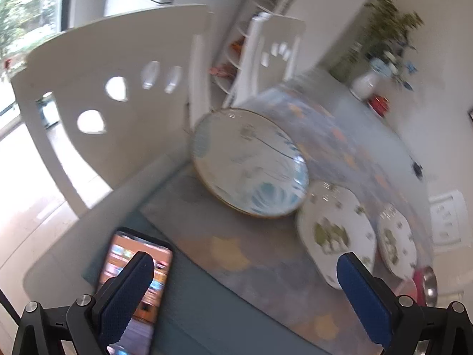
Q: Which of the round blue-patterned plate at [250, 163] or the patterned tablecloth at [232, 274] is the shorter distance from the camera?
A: The patterned tablecloth is in front.
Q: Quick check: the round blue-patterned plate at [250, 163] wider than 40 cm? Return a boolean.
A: false
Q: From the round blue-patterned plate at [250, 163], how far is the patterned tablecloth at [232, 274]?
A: That's roughly 7.1 in.
